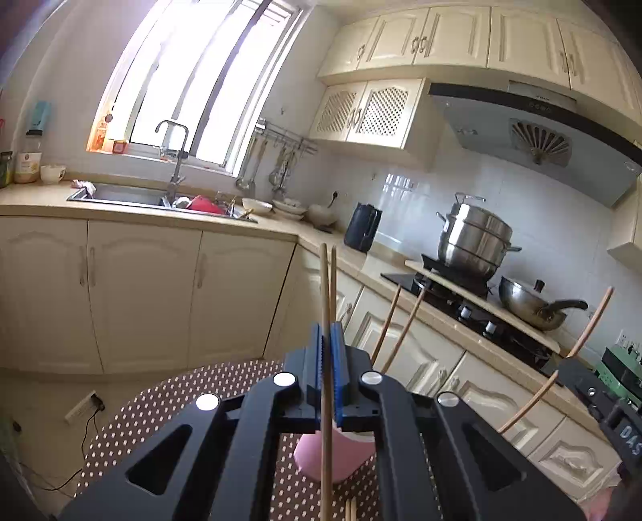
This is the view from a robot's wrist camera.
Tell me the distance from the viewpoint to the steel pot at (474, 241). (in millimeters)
about 763 millimeters
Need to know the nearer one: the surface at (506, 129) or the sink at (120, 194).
the surface at (506, 129)
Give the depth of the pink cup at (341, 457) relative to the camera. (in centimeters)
about 19.6 centimeters
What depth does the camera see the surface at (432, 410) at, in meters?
about 0.066 meters
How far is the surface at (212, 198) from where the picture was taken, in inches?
about 49.4 inches
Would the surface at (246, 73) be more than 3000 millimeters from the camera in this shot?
no
